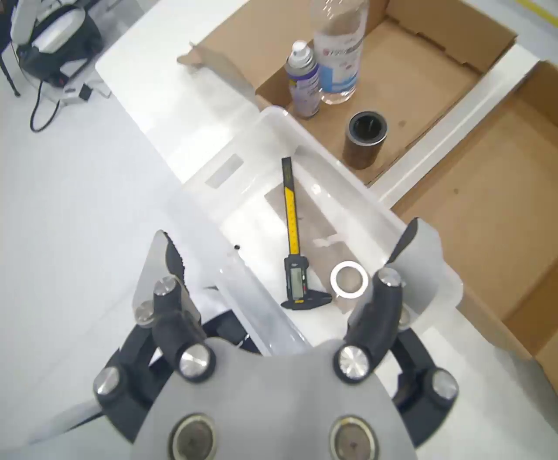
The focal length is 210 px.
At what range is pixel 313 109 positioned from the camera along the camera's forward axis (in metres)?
0.332

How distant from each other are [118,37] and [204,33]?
2.210 meters

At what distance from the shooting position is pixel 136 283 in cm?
119.4

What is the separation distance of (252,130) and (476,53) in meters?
0.364

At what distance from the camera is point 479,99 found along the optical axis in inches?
11.85

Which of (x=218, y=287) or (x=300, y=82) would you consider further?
(x=300, y=82)

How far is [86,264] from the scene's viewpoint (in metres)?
1.293

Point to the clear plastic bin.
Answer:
(314, 150)

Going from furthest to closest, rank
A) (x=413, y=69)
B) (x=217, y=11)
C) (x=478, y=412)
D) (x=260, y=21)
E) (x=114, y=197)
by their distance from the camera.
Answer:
(x=114, y=197)
(x=217, y=11)
(x=260, y=21)
(x=413, y=69)
(x=478, y=412)

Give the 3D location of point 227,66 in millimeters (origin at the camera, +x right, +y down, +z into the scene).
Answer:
(-80, -243, 320)

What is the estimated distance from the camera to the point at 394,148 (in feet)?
1.030

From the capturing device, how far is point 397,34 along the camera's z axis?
34.6 cm

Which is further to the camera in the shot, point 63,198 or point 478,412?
point 63,198

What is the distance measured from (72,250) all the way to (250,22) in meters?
1.753

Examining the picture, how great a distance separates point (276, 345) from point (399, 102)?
1.366 ft

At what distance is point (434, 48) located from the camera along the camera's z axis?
0.326 m

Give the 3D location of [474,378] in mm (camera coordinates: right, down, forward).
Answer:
(251, 202, 243)

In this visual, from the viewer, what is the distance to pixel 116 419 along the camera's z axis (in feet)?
0.176
